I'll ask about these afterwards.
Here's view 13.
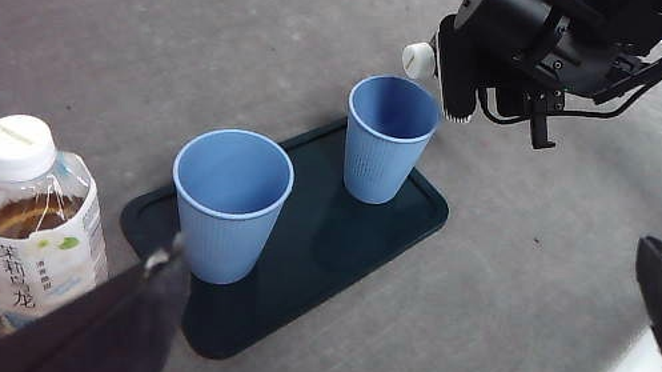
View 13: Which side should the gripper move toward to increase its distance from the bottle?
right

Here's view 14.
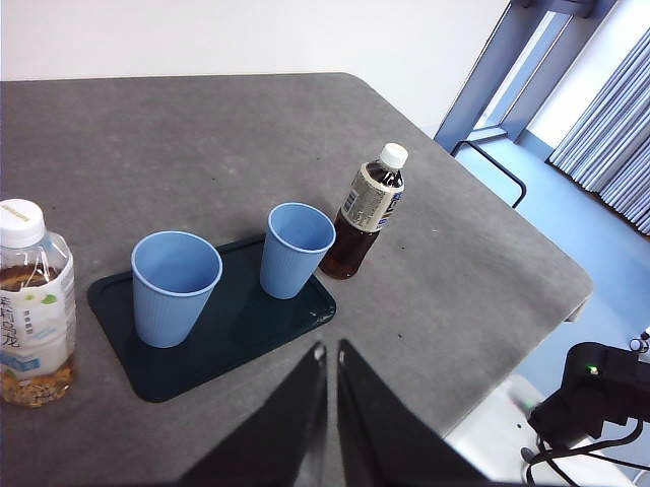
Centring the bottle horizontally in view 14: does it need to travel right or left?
right

